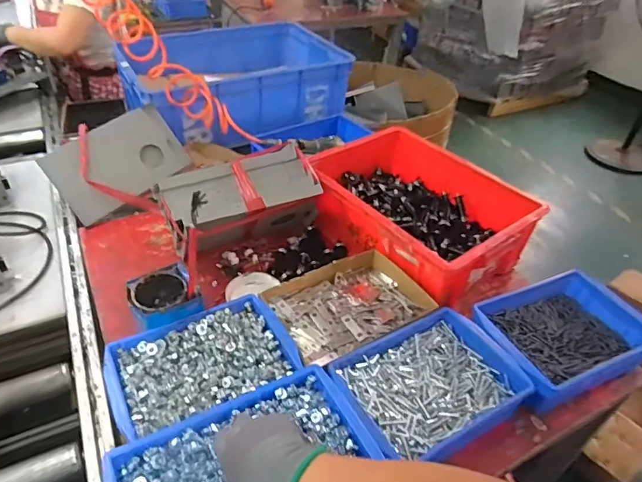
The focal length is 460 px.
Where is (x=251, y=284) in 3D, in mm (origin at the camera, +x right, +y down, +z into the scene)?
(-132, 82, 868)

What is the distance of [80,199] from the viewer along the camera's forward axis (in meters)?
0.967

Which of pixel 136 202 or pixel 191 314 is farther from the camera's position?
pixel 136 202

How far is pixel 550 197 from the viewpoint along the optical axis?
2537mm

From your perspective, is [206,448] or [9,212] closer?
[206,448]

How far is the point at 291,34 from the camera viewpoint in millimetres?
1558

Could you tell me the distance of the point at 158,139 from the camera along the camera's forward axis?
1050mm

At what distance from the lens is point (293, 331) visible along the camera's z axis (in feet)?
2.489

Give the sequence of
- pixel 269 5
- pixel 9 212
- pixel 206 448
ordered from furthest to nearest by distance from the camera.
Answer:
1. pixel 269 5
2. pixel 9 212
3. pixel 206 448

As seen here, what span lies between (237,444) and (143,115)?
804 mm

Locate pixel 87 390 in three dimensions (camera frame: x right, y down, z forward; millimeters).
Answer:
(-359, 230, 694)

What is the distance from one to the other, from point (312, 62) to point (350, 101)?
34.5 centimetres

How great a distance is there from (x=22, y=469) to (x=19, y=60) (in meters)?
1.358

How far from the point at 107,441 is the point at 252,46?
1.348 m

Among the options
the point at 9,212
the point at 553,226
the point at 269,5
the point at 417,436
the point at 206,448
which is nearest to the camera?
the point at 206,448

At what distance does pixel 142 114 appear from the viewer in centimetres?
102.0

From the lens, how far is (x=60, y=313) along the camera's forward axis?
0.810 m

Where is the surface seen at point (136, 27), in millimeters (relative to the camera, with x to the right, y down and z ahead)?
(-420, -484, 1031)

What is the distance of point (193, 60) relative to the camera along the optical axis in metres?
1.599

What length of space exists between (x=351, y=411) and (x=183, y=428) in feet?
0.700

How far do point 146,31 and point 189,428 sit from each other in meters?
0.882

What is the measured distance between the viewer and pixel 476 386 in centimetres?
69.7

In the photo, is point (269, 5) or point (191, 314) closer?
point (191, 314)
